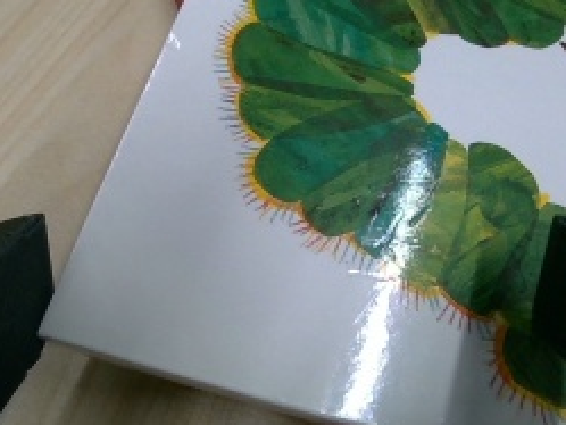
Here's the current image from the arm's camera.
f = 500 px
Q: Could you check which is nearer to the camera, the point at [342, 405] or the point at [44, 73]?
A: point at [342, 405]
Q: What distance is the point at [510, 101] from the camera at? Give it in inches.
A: 5
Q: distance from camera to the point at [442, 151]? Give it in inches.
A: 4
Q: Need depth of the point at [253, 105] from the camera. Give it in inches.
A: 4
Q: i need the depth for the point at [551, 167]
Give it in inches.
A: 4
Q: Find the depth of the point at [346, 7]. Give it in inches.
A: 5
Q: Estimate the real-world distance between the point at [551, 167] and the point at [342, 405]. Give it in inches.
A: 3
